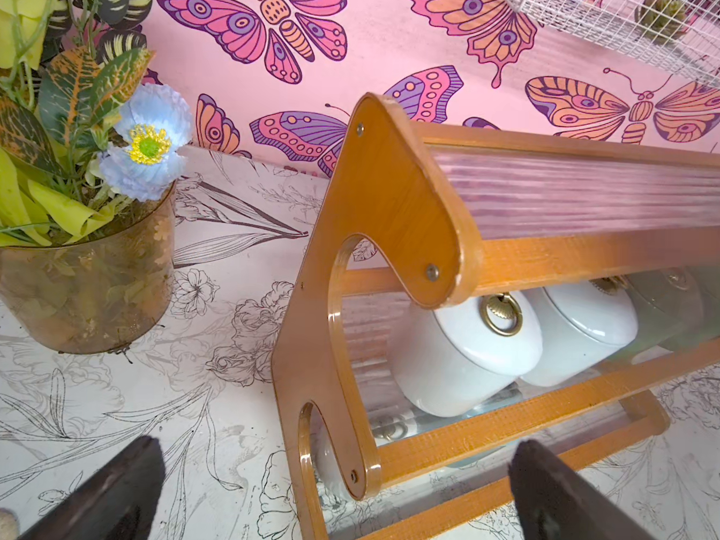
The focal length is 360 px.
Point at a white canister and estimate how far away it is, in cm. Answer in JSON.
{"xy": [461, 351], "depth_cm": 19.8}
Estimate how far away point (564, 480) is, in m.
0.081
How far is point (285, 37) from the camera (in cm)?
48.6
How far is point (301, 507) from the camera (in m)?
0.314
